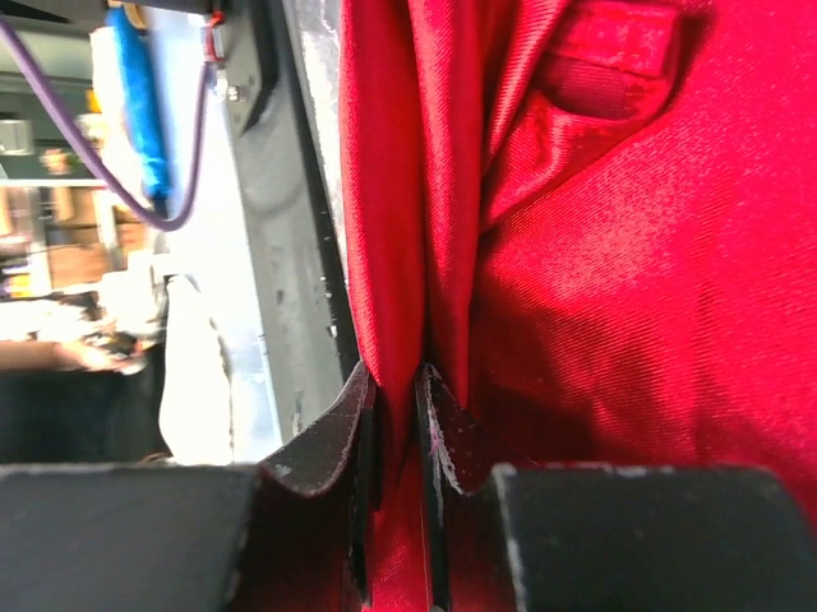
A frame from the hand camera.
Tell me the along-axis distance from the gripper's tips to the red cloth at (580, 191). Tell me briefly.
0.6 cm ahead.
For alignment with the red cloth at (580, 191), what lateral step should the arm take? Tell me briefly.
About 3.9 cm right.
